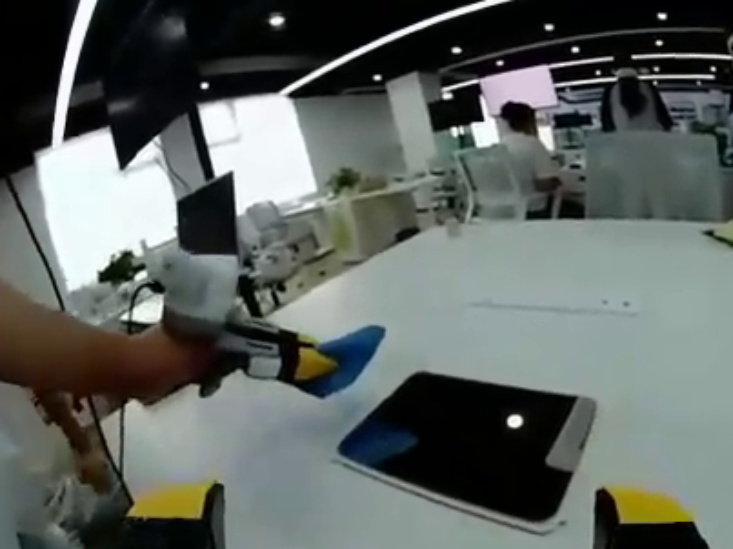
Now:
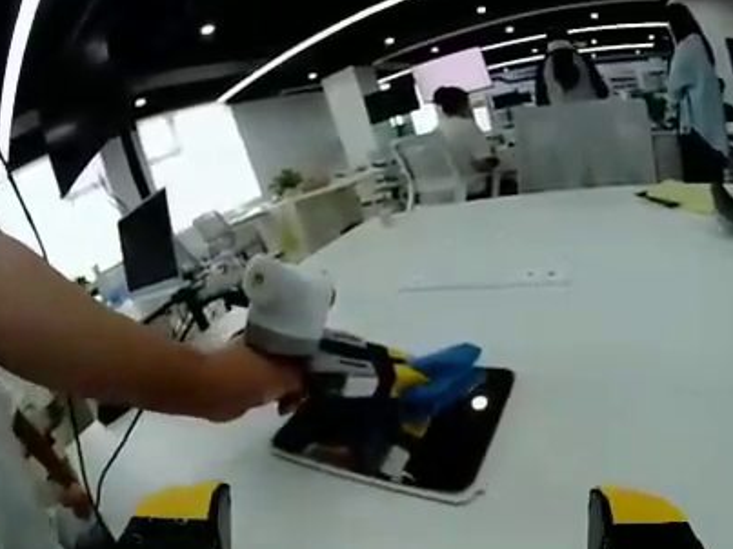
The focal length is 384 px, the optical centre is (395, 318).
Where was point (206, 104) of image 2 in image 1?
[268, 95]
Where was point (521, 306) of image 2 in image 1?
[591, 334]
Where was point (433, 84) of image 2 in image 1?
[501, 98]
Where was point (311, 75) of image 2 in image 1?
[376, 77]
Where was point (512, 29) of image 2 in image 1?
[577, 50]
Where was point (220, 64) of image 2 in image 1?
[288, 57]
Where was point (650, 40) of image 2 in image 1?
[711, 72]
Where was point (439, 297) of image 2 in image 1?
[508, 315]
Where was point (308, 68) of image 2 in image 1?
[373, 69]
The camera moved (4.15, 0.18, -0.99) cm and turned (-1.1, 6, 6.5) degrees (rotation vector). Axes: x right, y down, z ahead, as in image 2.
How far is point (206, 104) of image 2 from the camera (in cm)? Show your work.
In image 1: (268, 95)
Lens distortion: too large to triangulate
Estimated depth: about 433.7 cm
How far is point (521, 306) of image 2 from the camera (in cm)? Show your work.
In image 1: (591, 334)
Lens distortion: too large to triangulate
Estimated depth: about 49.3 cm
